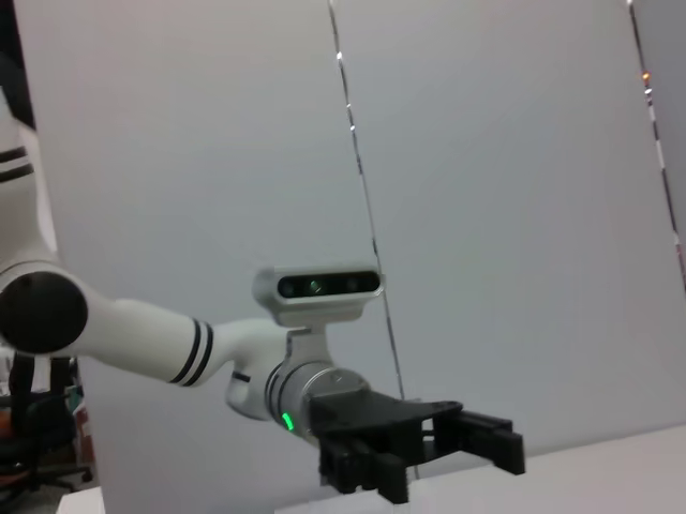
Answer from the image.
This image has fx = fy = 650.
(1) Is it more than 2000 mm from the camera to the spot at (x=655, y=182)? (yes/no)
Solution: no
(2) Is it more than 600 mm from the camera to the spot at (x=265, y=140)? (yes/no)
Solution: yes
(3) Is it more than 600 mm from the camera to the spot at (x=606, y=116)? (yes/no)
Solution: yes
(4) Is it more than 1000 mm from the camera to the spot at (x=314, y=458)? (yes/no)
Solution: no
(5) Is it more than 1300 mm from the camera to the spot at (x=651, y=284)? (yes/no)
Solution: no
